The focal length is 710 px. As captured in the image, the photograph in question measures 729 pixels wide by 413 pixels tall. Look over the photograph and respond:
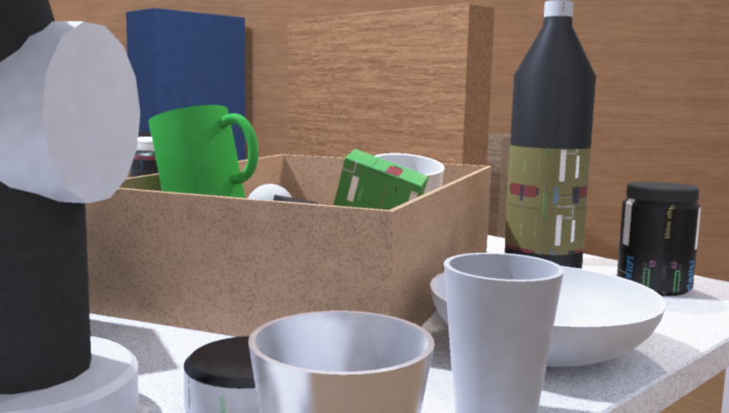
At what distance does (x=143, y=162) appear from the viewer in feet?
2.980

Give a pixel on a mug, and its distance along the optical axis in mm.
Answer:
(202, 151), 687 mm

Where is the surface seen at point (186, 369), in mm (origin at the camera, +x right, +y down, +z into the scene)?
(-113, 104, 454)

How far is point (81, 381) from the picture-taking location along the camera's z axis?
425 mm

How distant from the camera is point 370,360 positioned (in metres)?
0.383

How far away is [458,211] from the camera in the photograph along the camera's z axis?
2.480 ft

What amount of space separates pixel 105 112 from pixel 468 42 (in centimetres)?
178.2

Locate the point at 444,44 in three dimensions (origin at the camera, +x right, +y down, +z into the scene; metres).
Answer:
(0.242, -0.488, 2.144)

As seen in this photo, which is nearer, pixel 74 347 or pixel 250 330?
pixel 74 347

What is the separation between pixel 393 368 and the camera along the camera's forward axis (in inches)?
12.15

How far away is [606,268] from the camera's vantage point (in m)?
0.885

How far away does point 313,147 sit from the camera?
2.635 m

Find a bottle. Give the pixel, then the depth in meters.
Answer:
(551,144), 0.755 meters

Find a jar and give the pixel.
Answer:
[659,236]

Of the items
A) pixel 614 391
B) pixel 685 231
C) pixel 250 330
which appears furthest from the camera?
pixel 685 231

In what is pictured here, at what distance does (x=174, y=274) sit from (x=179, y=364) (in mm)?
102

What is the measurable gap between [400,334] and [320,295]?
209 mm

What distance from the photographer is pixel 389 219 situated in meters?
0.545

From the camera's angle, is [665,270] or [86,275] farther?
[665,270]

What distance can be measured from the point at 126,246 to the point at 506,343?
36.8 cm

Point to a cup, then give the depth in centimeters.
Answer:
(500, 329), 42.6 centimeters
